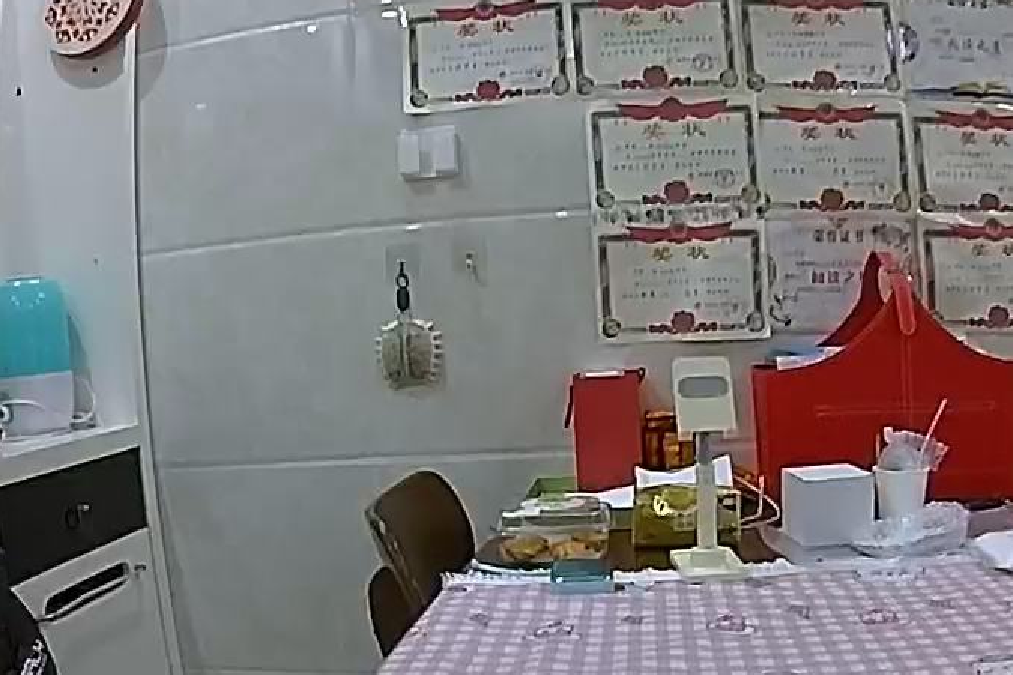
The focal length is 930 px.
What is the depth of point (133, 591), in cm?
152.6
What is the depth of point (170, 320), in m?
1.579
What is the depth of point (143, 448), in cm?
159.9
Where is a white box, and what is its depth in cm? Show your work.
Pixel: (830, 501)
Edge pixels: (782, 507), (874, 503)
Apparent size = sqrt((874 - 782)^2 + (507 - 503)^2) = 92 px
Actual size: about 11.3 cm
Depth = focal length * actual size / apparent size = 930 * 11.3 / 92 = 114.2 cm
